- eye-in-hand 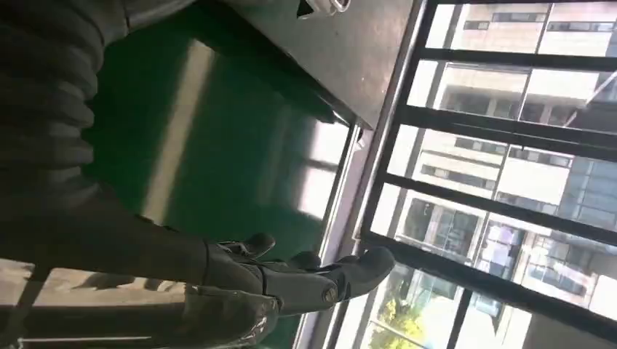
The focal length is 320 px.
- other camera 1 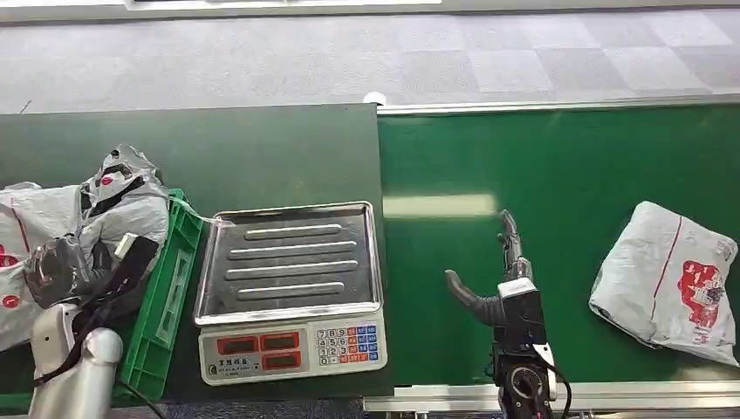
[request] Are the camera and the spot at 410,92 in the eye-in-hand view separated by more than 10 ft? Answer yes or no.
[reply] no
